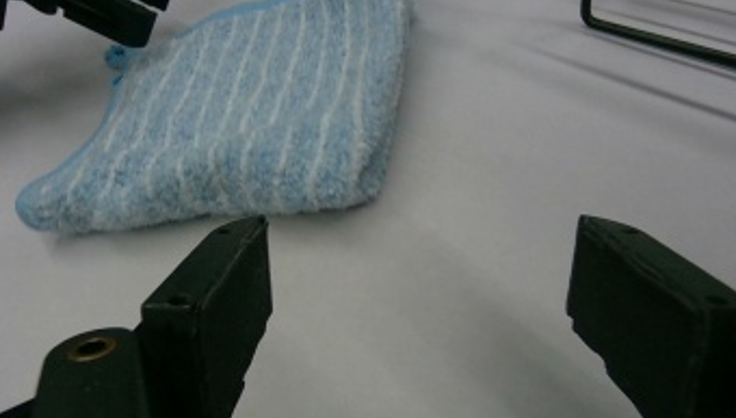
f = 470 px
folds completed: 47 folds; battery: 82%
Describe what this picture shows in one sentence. A folded light blue towel with white stripes lies on a pale surface in front of two open black gripper jaws, with part of a dark wire object at the top right.
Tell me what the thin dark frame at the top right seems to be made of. It seems to be made of metal wire.
Depth-wise, how much farther is the surface at 488,68 than the surface at 291,163? 0.030 metres
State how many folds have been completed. 47 folds have been completed.
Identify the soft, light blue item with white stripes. It is a folded towel or cleaning cloth.
